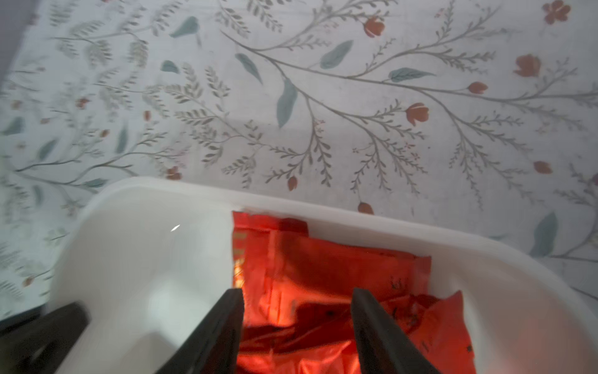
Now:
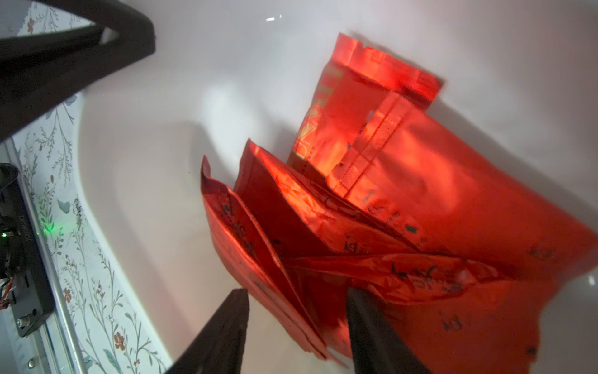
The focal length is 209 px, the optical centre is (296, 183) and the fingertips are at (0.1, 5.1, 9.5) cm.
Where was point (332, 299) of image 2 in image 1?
out of view
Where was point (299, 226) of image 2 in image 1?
out of view
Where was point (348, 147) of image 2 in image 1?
[264, 277]
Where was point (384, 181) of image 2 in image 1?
[296, 289]
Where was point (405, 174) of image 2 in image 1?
[307, 276]
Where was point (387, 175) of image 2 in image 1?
[296, 283]
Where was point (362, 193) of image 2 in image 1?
[287, 305]
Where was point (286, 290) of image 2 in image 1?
out of view
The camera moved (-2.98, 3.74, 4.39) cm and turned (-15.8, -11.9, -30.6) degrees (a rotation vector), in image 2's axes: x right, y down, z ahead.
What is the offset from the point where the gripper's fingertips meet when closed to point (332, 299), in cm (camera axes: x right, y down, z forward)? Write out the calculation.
Match in image 1: out of view, so can't triangulate
Estimated depth ≈ 9.5 cm
Right of the camera ≈ 1.6 cm
Down from the camera ≈ 4.9 cm
Offset = (right, down, depth) - fingertips = (1.6, 4.9, 9.5) - (0.1, 5.1, 9.5) = (1.5, -0.2, 0.0) cm
Between the fingers? yes
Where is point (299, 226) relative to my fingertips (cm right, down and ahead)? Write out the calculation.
Match in image 1: out of view, so can't triangulate
Estimated depth ≈ 10.5 cm
Right of the camera ≈ 0.2 cm
Down from the camera ≈ 2.0 cm
Offset = (right, down, depth) - fingertips = (0.2, 2.0, 10.5) - (0.1, 5.1, 9.5) = (0.1, -3.1, 1.0) cm
Between the fingers? no
